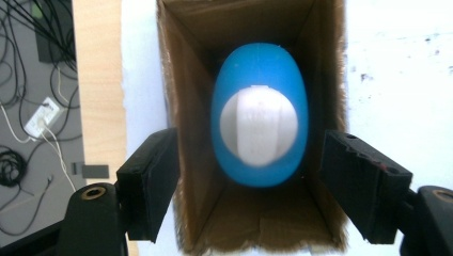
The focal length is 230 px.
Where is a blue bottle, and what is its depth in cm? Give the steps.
Location: (260, 66)
Edge pixels: (259, 43), (259, 187)
Apparent size = 187 - 43 = 144 px
True size ≈ 8.0 cm
Distance = focal length · true size / apparent size = 230 · 8.0 / 144 = 12.8 cm
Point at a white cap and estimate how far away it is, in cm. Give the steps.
Location: (259, 132)
Edge pixels: (231, 152), (285, 97)
Apparent size = √((285 - 231)² + (152 - 97)²) = 77 px
True size ≈ 3.4 cm
Distance = focal length · true size / apparent size = 230 · 3.4 / 77 = 10.2 cm
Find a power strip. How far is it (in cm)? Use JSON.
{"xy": [41, 121], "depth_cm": 113.7}
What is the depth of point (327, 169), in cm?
9.2
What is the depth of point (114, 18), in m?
0.331
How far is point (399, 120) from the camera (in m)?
0.264
